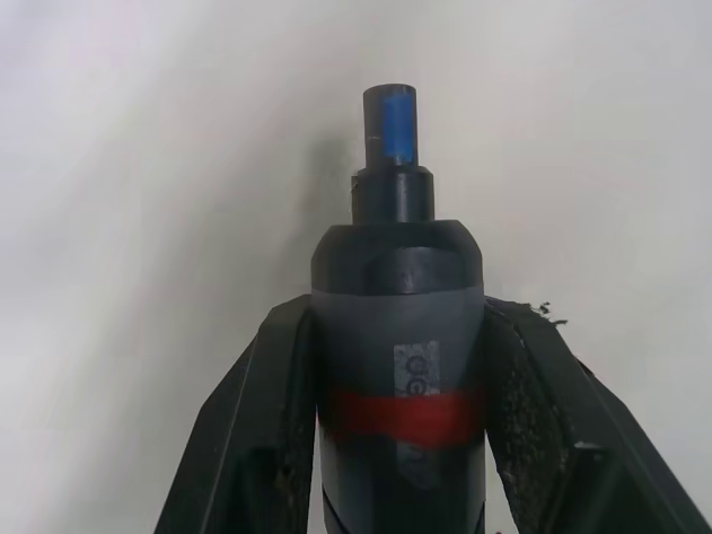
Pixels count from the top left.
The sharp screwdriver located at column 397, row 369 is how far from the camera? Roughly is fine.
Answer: 75 millimetres
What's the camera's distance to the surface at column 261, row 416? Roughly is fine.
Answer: 63 millimetres
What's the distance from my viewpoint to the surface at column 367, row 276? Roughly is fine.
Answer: 77 millimetres
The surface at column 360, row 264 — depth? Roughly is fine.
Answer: 77 millimetres
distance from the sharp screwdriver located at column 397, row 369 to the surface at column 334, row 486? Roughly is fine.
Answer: 28 millimetres
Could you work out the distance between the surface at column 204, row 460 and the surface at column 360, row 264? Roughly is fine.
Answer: 38 millimetres
